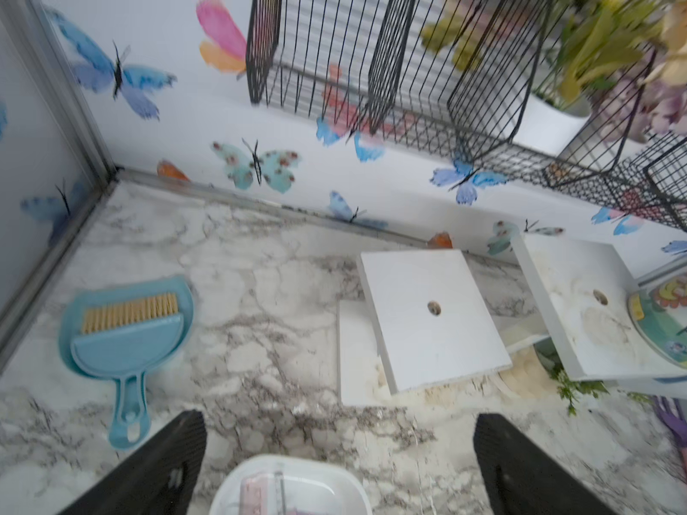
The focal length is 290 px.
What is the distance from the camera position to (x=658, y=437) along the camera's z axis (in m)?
0.53

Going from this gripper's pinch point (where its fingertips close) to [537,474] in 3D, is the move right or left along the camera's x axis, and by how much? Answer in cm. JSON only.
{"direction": "right", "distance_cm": 4.7}

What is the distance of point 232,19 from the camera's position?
0.34 metres

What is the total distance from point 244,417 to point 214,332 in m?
0.12

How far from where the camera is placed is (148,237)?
0.46 m

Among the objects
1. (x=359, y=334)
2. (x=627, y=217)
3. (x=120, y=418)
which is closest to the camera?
(x=120, y=418)

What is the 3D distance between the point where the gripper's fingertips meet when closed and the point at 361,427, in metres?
0.35

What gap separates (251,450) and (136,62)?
0.49 meters

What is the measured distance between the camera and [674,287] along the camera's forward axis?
0.934ft

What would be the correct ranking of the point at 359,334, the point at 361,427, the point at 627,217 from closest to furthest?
1. the point at 361,427
2. the point at 359,334
3. the point at 627,217

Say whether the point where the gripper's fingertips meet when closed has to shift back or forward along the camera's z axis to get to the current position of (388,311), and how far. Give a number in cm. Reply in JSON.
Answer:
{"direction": "forward", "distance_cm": 22.0}

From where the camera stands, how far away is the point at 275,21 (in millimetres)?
316

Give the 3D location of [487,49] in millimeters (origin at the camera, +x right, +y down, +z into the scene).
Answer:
(162, -218, 331)

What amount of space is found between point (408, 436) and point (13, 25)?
672mm

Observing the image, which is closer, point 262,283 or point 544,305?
point 544,305

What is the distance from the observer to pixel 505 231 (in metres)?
0.60

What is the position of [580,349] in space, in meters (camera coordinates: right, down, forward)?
(0.218, 0.080, 0.268)

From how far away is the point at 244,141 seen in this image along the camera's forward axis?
45.5 cm

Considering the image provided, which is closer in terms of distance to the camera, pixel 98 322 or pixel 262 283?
pixel 98 322

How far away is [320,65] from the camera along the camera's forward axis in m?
0.37

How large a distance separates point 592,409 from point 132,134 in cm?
89.8

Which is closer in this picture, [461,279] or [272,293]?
[461,279]

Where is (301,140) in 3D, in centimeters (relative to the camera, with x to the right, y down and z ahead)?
(-6.6, -17.1, 45.3)

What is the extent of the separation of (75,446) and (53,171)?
0.36m

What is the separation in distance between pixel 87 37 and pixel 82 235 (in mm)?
247

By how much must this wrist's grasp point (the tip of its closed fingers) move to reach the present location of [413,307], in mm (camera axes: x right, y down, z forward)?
(80, 1, 232)

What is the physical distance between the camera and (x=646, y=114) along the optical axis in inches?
11.15
